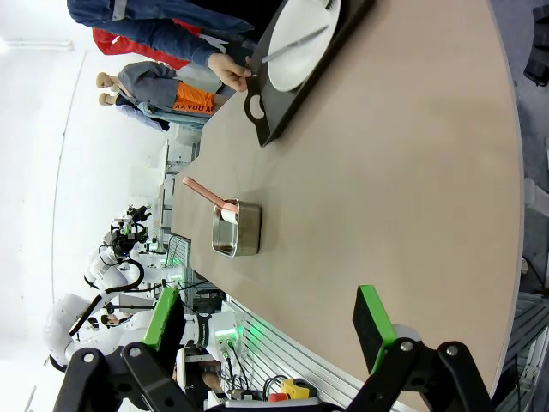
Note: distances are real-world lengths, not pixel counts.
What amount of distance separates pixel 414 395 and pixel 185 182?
58.9 centimetres

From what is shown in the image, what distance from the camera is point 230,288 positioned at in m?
0.792

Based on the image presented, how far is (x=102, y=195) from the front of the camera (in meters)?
4.339

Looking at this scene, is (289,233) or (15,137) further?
(15,137)

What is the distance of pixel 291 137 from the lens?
0.581 meters

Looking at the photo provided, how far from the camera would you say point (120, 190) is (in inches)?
177.39

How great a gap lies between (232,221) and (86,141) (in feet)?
15.270

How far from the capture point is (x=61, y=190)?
13.033 feet

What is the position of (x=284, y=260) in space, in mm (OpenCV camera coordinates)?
(17, 89, 559)

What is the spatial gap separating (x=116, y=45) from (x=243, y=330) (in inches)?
87.19

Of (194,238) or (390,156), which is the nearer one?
(390,156)

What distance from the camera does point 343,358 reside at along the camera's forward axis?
39.0cm

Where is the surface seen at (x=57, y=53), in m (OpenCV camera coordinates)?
(-3.734, -2.696, 3.866)

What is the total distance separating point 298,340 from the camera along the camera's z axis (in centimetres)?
49.4

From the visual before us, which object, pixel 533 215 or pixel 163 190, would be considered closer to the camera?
pixel 533 215

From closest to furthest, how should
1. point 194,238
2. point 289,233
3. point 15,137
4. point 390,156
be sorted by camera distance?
point 390,156, point 289,233, point 194,238, point 15,137

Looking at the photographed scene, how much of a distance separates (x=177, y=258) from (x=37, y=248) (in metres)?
3.072

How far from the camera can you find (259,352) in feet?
3.068

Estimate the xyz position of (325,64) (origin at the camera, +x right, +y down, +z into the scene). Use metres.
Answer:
(0.088, -0.255, 0.496)

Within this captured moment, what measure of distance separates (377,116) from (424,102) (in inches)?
3.10

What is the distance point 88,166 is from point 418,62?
5009 millimetres

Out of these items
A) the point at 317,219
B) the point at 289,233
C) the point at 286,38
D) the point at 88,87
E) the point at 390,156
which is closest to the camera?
the point at 390,156

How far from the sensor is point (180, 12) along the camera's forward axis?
0.757 m
